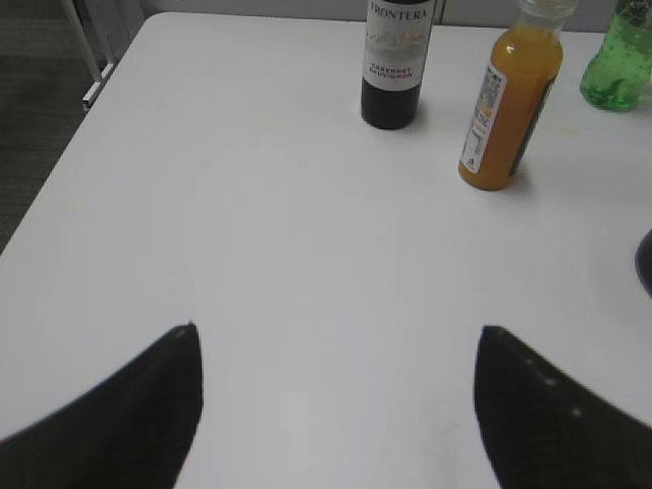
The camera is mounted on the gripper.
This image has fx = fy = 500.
Question: If the end effector should aim straight at the NFC orange juice, what in-plane move is needed?
Answer: 0.141m right; 0.028m up.

Question: What's the move from fingertips to the dark wine bottle, per gripper axis?
Answer: 0.064m right; 0.056m up; 0.401m forward.

Question: Is the NFC orange juice still farther away than 0.5m along the line the tool tip is pointing? Yes or no?
Answer: No.

